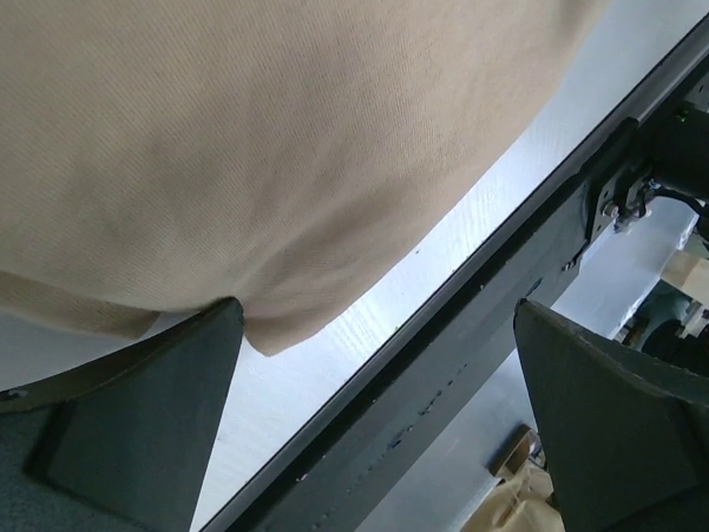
Measured sideways from the fingers, the position of the tan cloth at (273,120) is 26 mm left.
Depth-wise, along the approach, the tan cloth at (273,120) lies in front of the fingers by 28 mm.
